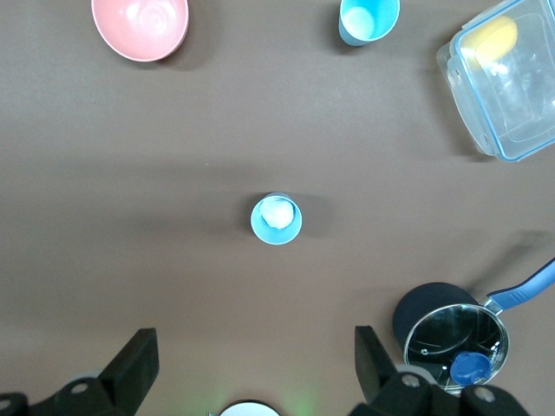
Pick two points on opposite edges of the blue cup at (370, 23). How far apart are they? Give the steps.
Actual size ≈ 7.5 cm
Endpoints: (339, 23), (395, 23)
Apparent size = 395 - 339 = 56 px
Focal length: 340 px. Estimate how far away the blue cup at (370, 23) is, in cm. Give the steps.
Depth = focal length · actual size / apparent size = 340 · 7.5 / 56 = 45.5 cm
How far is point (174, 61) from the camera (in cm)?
53.1
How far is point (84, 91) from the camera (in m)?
0.544
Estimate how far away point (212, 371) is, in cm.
66.4
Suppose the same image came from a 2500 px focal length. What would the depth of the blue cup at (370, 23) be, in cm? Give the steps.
Depth = focal length · actual size / apparent size = 2500 · 7.5 / 56 = 334.8 cm
